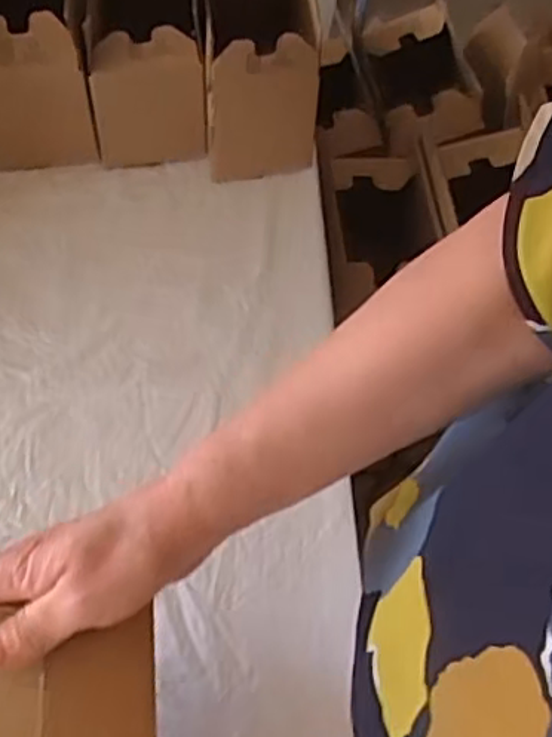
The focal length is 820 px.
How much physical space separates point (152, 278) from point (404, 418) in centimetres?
43.3

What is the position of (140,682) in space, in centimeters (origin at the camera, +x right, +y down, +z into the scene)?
(-6.6, 14.7, 41.7)

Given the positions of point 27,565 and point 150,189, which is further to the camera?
point 150,189

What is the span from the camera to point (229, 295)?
2.575 ft

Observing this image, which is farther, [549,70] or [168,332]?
[549,70]

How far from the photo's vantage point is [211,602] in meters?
0.639

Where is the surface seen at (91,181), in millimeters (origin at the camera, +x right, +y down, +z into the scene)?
(-190, -193, 818)

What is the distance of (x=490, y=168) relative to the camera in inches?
34.94

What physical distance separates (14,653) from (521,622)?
0.228 m

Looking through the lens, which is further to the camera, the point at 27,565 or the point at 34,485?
the point at 34,485

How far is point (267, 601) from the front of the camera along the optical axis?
64.6 centimetres

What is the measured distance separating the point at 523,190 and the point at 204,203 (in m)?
0.493

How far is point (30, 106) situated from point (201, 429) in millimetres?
339

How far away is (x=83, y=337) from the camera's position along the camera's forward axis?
74.0 centimetres

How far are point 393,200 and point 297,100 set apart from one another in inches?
9.36

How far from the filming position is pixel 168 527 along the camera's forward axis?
15.62 inches

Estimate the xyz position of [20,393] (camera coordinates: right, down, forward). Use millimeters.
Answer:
(-219, 18, 705)

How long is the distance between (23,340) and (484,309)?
1.554ft

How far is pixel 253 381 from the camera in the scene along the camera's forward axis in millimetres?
728

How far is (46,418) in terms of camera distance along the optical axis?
69.8 cm

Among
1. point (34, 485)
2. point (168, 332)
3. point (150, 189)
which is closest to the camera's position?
point (34, 485)

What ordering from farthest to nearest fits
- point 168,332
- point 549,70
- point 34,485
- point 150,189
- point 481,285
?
point 549,70 → point 150,189 → point 168,332 → point 34,485 → point 481,285

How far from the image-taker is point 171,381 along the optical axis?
2.354ft
